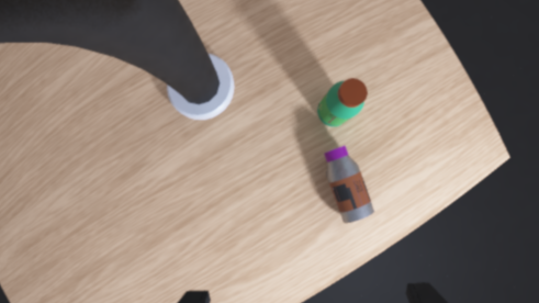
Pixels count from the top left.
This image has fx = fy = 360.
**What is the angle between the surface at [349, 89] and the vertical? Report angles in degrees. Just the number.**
90

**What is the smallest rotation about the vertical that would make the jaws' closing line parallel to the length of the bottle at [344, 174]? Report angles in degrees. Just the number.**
71

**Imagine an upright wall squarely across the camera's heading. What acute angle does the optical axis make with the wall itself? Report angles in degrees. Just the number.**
4

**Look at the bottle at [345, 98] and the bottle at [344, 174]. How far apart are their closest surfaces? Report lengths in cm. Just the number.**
2.8

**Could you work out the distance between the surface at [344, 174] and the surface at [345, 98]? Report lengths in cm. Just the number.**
10.8

